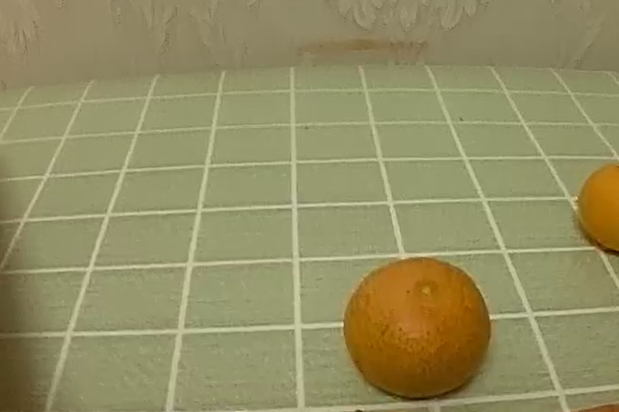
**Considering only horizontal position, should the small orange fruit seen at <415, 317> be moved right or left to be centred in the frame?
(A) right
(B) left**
(B) left

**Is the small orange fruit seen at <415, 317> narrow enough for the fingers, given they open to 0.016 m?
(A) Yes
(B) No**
(B) No

